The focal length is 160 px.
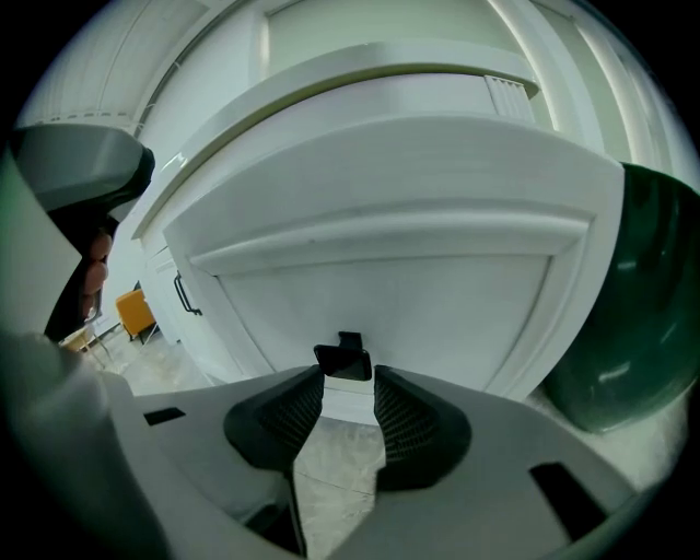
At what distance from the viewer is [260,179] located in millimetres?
157

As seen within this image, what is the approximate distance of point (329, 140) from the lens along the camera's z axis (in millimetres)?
127

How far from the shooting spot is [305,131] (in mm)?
130

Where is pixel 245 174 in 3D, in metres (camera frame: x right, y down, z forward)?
(-0.128, -0.128, 0.157)

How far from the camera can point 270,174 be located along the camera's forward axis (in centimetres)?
15.2

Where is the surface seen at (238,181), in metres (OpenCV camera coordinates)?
(-0.140, -0.125, 0.162)

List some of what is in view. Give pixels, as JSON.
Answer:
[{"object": "small black handle", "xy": [343, 358]}, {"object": "drawer", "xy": [383, 290]}]

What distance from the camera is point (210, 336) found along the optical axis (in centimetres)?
35.6

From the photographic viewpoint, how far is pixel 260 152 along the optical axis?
0.476 feet

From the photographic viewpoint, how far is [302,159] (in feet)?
0.457

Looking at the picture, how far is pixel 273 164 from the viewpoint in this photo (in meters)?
0.147
